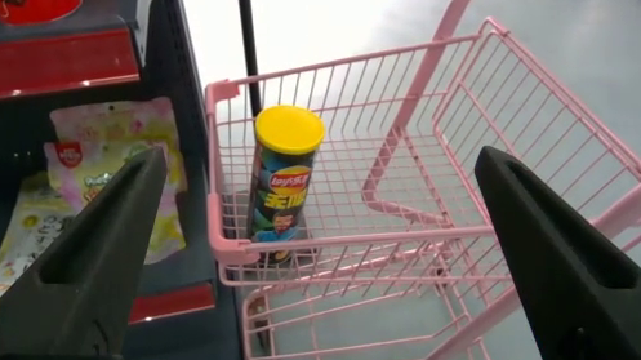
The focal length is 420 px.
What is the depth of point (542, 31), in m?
2.152
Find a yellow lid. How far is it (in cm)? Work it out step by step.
Pixel: (289, 125)
Edges: (256, 130), (324, 130)
Apparent span = 324 - 256 = 68 px
True span ≈ 6.6 cm
Depth = focal length × true span / apparent span = 420 × 6.6 / 68 = 40.8 cm
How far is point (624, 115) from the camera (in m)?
1.752
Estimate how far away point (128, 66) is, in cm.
33.3
